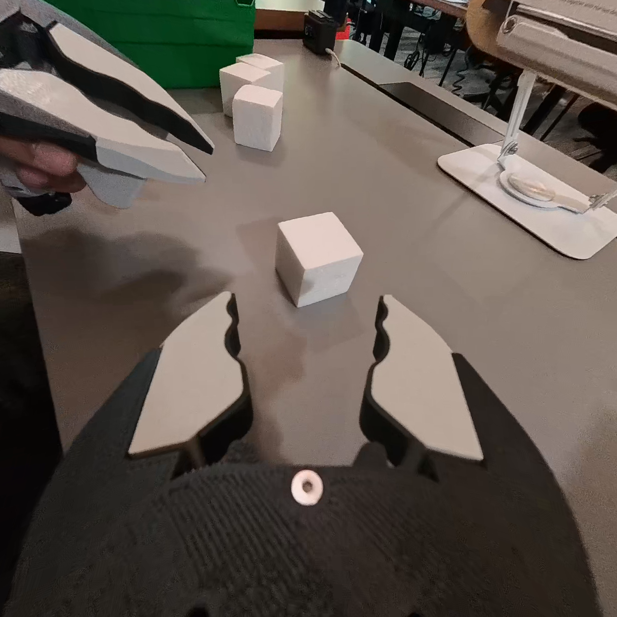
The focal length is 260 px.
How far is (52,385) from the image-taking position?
6.18 inches

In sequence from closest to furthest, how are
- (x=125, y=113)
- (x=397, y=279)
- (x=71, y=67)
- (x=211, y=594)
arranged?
(x=211, y=594)
(x=71, y=67)
(x=125, y=113)
(x=397, y=279)

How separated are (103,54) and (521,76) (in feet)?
1.283

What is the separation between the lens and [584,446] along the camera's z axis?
0.181 meters

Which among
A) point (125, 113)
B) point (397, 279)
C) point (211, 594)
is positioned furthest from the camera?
point (397, 279)

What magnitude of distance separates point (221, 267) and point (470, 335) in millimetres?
220

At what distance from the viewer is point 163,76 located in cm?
37.2

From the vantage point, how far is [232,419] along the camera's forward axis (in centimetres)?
6.9

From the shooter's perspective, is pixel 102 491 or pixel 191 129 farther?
pixel 191 129

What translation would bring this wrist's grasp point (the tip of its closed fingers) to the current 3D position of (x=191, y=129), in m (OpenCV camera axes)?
(-0.079, -0.113, 0.028)

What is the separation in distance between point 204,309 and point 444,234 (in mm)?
281

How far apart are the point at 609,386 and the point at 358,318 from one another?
0.689 ft

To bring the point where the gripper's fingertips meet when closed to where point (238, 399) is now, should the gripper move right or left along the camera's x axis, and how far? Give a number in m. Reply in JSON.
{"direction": "left", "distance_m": 0.019}

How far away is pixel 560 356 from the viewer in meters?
0.220

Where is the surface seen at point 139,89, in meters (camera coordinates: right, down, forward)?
(-0.103, -0.133, 0.157)

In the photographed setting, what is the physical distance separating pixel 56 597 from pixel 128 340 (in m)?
0.164

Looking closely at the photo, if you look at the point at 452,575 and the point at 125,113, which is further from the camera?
the point at 125,113

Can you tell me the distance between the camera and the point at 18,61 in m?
0.139

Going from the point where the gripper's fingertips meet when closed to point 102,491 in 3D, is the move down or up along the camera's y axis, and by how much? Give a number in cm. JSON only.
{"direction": "down", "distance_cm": 4.4}

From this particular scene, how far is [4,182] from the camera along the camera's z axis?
0.182m

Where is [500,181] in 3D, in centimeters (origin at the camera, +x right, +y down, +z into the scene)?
(26.8, -17.6, 36.0)

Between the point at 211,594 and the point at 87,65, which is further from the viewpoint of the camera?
the point at 87,65

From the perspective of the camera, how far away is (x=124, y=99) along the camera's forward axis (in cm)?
16.0

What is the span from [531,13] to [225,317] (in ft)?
1.306

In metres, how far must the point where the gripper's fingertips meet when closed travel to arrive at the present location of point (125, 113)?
0.170

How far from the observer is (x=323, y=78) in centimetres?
50.4

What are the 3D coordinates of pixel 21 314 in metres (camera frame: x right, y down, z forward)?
(-0.276, 0.005, 0.249)
